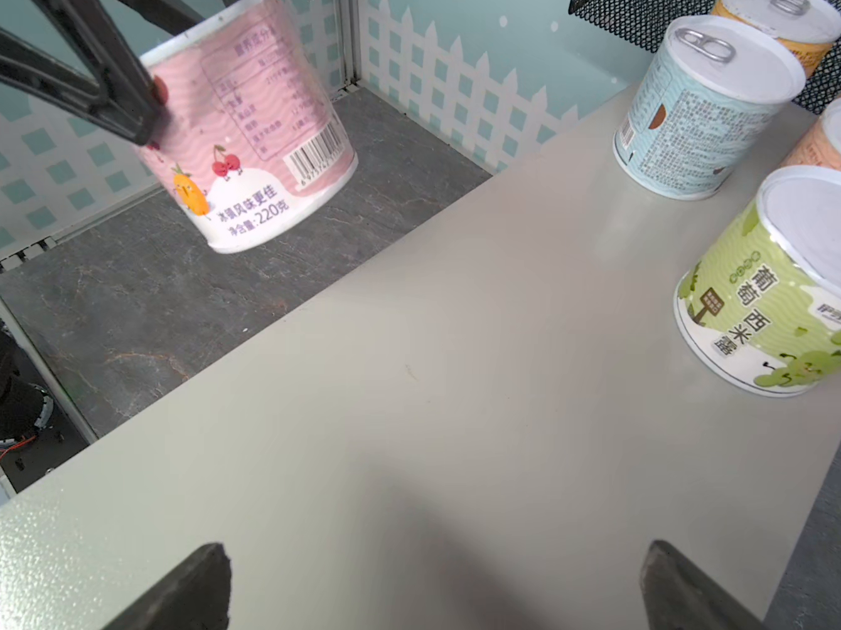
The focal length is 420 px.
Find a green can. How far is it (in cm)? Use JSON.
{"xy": [802, 285], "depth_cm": 15.5}
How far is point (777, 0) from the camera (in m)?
0.269
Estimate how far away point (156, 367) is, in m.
0.545
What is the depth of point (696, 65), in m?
0.219
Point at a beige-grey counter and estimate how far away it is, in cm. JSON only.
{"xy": [397, 397], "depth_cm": 17.8}
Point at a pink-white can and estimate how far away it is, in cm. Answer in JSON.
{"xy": [246, 122], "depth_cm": 14.4}
